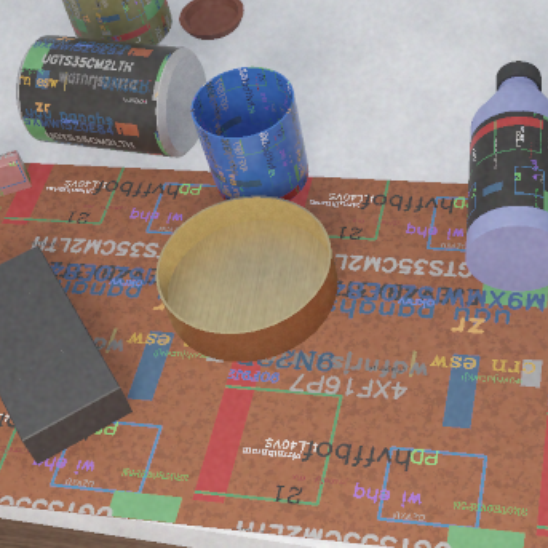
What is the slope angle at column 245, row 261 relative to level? 0 degrees
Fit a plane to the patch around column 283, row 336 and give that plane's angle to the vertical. 0 degrees
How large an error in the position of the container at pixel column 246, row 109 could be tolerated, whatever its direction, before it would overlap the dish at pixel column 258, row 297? 1.2 cm
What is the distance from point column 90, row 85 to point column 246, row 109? 10.3 cm
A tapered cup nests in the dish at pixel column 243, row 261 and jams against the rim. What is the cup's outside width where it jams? 10.4 cm
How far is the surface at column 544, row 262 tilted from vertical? 0 degrees
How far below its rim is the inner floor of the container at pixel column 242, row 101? 6.0 cm
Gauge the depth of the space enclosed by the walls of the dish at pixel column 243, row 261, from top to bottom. 2.2 cm
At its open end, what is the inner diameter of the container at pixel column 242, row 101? 6.4 cm
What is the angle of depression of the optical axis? 50 degrees
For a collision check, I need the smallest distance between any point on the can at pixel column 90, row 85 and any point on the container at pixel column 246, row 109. 2.2 cm
